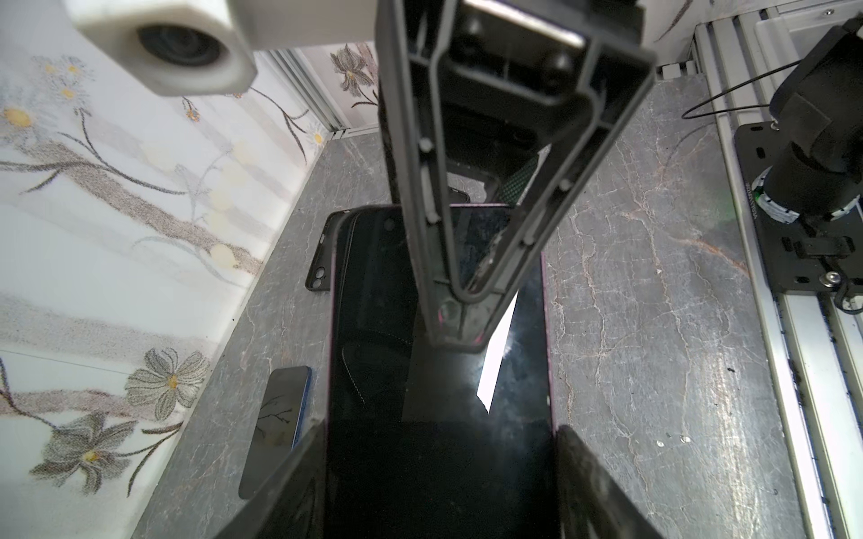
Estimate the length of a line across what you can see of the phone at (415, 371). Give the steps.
True span ~ 6.5 cm
Opposite edges: (330, 371), (548, 373)
Apparent span = sqrt((548 - 330)**2 + (373 - 371)**2) = 218 px
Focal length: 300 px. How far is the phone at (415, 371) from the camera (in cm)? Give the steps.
Distance = focal length * true span / apparent span = 300 * 6.5 / 218 = 8.9 cm
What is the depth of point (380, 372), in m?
0.09
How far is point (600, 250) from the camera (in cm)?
36.2
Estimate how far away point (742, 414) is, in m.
0.26
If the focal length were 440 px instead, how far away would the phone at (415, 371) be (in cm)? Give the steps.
Distance = focal length * true span / apparent span = 440 * 6.5 / 218 = 13.1 cm
